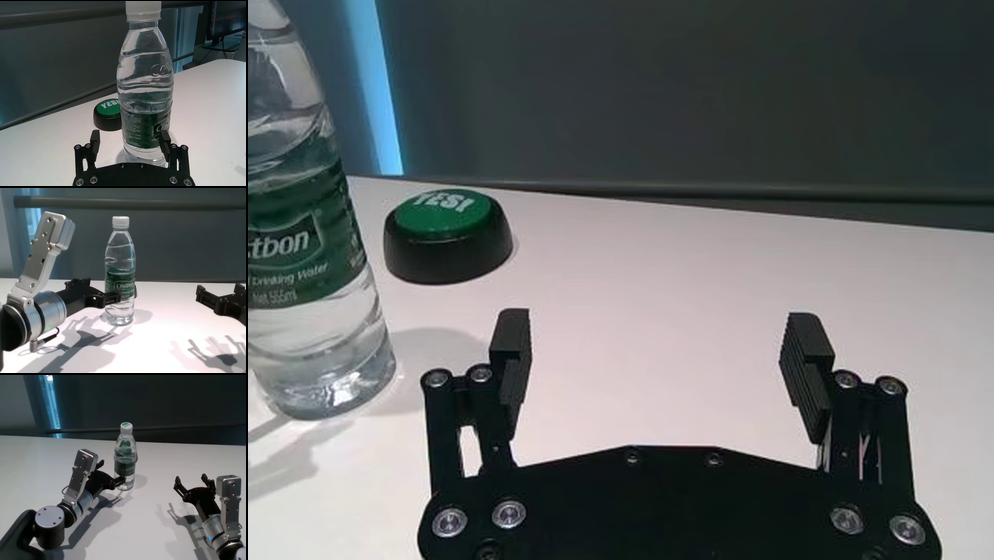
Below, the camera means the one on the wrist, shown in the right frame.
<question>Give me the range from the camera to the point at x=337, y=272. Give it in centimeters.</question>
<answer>25.4 cm</answer>
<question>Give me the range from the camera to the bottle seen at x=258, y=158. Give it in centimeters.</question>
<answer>21.5 cm</answer>
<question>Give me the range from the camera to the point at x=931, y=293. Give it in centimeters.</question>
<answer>36.4 cm</answer>
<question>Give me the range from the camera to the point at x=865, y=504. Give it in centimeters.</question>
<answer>10.4 cm</answer>
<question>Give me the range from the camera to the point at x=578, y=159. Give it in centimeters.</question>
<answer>74.7 cm</answer>
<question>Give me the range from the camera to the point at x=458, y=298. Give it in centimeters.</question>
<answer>36.2 cm</answer>
